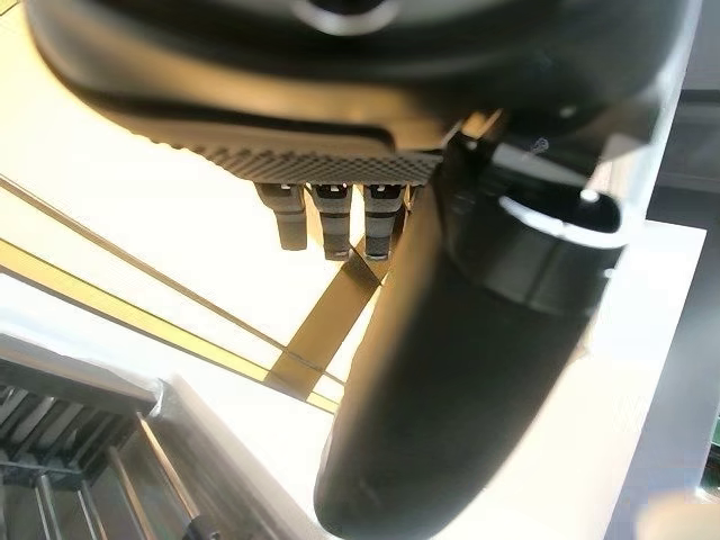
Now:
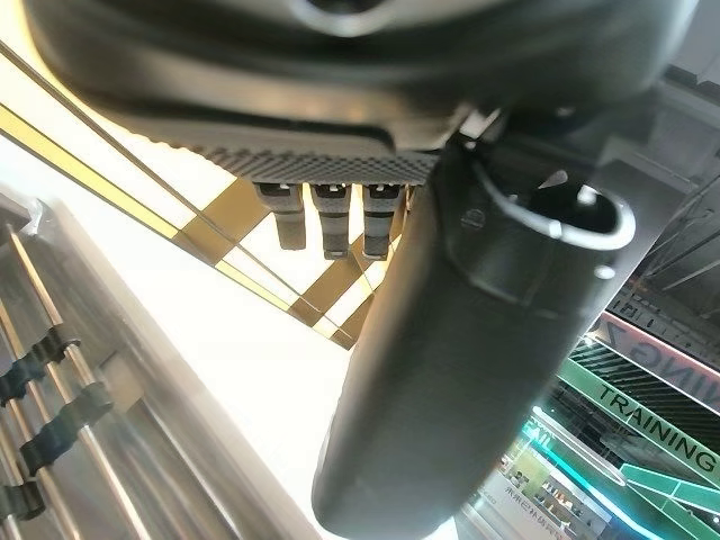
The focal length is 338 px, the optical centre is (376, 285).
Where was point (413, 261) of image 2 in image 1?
on the gripper
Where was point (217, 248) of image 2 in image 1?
[303, 378]
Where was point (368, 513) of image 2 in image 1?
moved
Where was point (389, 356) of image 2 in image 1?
on the gripper
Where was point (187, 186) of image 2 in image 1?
[270, 327]
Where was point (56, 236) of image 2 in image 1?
[178, 413]
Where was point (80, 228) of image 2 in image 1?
[198, 399]
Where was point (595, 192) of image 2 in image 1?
on the gripper
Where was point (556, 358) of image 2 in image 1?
on the gripper
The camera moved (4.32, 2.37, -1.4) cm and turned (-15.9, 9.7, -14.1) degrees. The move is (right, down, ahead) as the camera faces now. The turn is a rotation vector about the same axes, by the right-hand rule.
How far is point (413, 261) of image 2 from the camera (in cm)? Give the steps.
In image 1: it moves with the camera, so can't triangulate
Depth: about 6.2 cm
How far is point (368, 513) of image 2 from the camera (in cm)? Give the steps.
In image 1: it moved, so can't triangulate
Depth: about 8.8 cm
